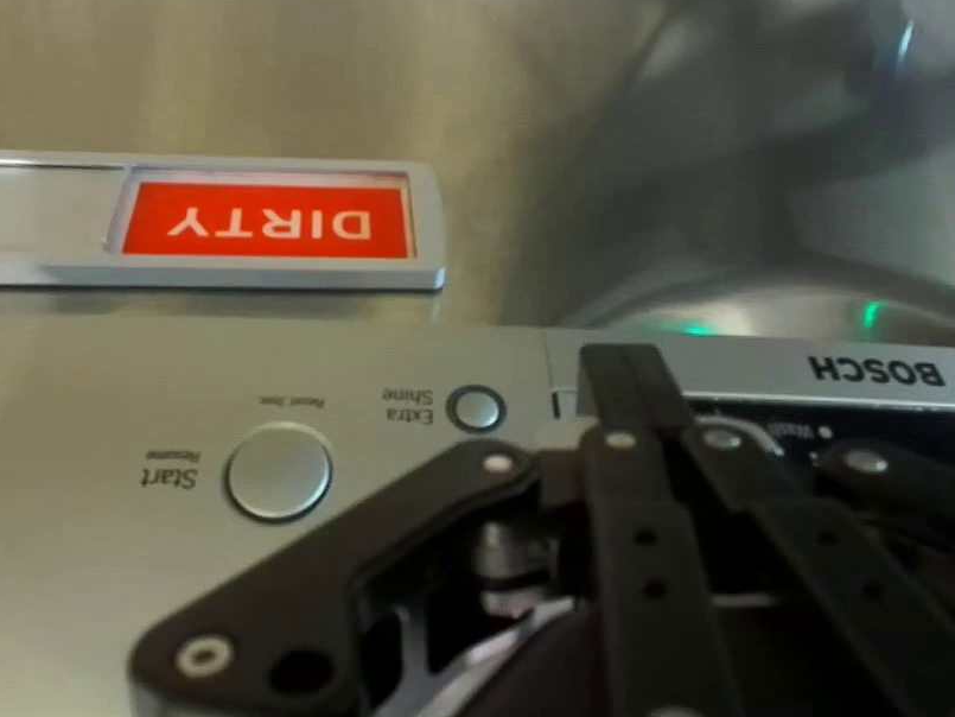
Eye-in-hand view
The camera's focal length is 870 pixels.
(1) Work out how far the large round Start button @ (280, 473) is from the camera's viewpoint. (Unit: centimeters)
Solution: 17.9 cm or so.
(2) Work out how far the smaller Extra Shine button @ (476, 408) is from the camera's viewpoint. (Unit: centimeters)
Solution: 19.4 cm or so.
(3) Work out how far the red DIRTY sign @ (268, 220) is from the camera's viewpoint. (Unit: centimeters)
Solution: 24.3 cm or so.
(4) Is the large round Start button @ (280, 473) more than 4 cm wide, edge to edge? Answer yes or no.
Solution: no
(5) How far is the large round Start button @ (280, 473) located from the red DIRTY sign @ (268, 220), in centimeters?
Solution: Around 8.9 cm.
